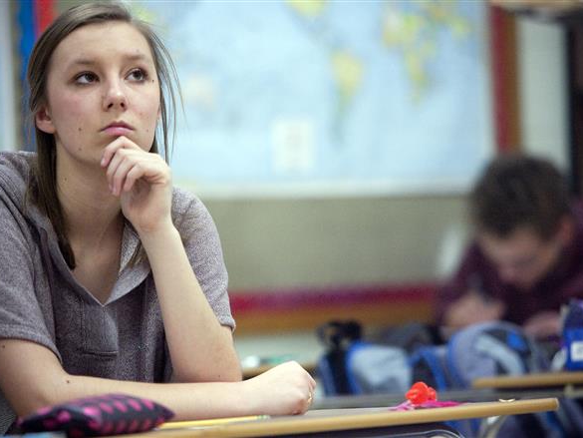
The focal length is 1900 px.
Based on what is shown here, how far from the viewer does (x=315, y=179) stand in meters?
8.39

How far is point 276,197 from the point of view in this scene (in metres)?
8.25

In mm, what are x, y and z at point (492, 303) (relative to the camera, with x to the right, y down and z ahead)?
(682, 287, 6443)

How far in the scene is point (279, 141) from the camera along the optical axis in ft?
27.1

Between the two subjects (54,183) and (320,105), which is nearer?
(54,183)

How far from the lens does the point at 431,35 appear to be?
8.62 meters

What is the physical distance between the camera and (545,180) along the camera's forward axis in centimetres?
667

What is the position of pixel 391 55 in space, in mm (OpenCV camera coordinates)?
(446, -732, 8515)

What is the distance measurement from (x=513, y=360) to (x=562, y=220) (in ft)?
5.26

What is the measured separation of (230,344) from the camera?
292cm

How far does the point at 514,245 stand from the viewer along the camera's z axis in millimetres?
6536

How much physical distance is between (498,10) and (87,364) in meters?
6.02

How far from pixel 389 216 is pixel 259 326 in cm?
89

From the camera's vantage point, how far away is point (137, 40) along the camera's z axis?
299 centimetres

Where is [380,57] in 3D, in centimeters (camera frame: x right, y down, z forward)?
(40, -72, 850)

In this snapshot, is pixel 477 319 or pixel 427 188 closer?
pixel 477 319

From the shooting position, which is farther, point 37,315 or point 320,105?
point 320,105

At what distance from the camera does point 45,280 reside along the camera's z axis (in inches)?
113

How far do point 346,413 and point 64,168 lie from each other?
2.53ft

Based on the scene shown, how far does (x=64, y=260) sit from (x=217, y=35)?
16.9 feet

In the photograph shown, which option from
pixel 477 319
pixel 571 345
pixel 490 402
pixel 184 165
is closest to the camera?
pixel 490 402

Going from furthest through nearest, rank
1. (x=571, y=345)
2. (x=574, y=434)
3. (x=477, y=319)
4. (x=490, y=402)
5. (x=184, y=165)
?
(x=184, y=165), (x=477, y=319), (x=574, y=434), (x=571, y=345), (x=490, y=402)

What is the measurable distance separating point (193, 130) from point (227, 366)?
5067mm
